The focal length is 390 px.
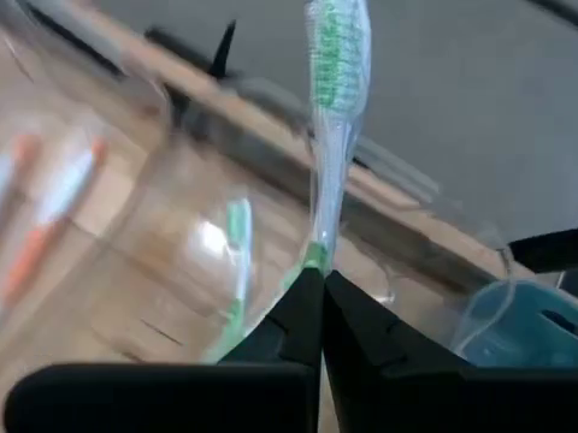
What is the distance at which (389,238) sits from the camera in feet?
0.909

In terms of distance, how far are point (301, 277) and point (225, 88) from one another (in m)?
0.215

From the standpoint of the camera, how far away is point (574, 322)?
219mm

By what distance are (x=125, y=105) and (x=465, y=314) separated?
277 millimetres

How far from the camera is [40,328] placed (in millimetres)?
240

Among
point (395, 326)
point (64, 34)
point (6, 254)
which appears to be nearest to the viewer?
point (395, 326)

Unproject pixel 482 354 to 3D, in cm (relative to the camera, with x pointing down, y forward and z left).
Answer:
(9.5, 27.0, -13.4)

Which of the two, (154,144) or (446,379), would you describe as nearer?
(446,379)

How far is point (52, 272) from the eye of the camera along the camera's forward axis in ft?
0.814

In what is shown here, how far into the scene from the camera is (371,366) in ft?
0.203

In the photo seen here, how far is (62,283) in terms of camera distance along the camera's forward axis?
24.8 cm

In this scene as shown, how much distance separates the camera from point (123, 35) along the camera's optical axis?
10.78 inches

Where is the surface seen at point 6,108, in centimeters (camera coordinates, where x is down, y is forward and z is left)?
(-7.4, 26.6, 19.5)

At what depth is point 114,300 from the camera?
249mm

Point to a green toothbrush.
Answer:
(329, 132)

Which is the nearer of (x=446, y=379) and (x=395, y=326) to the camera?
(x=446, y=379)

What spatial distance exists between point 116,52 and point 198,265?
0.532ft

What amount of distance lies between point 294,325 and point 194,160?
8.77 inches
